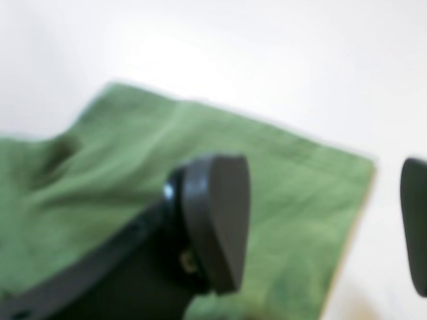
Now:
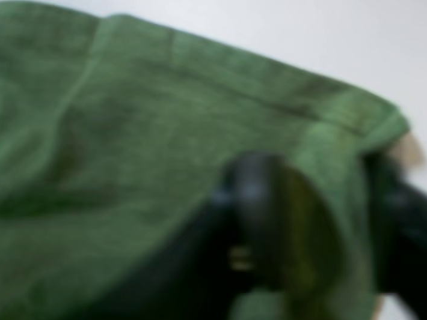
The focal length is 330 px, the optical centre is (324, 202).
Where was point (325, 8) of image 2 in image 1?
[287, 91]
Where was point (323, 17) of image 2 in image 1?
[286, 95]
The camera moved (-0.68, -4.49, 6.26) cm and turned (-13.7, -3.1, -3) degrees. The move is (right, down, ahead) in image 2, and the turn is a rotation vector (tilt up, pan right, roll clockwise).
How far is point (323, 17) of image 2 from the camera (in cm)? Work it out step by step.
Match in image 1: (286, 95)
Lens distortion: small
With the camera's turn undone = (286, 95) rotated by (13.7, 3.1, 3) degrees = (309, -2)
Shift in y = -2 − 17 = -19 px
Pixels from centre = -2 − 202 = -204 px
Depth = (focal length × move down − pixels from centre × move ahead) ÷ shift = (330 × (-4.49) − (-204) × 6.26) ÷ (-19) = (-1481.7 − (-1277.04)) ÷ (-19) = -204.66 ÷ (-19) = 10.8 cm
